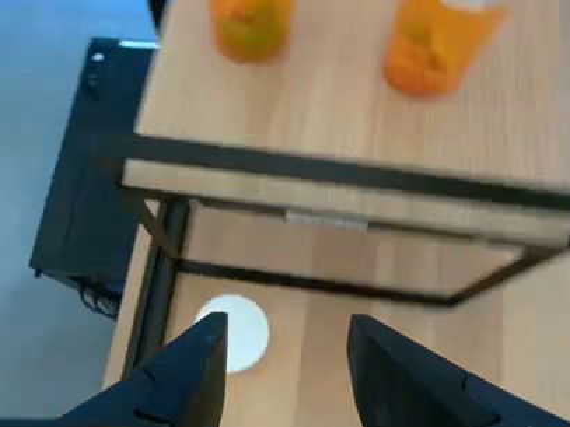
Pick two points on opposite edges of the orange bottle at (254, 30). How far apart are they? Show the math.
Actual span ≈ 3.7 cm
Edge pixels: (213, 30), (289, 30)
Span in the image = 289 - 213 = 76 px
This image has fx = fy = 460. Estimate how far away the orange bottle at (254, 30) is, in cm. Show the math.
Distance from the camera = focal length × actual span / span in the image = 460 × 3.7 / 76 = 22.4 cm
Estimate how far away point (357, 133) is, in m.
0.216
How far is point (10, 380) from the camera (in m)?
1.086
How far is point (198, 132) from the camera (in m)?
0.217
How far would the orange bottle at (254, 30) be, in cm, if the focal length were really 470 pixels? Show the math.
Distance from the camera = focal length × actual span / span in the image = 470 × 3.7 / 76 = 22.9 cm
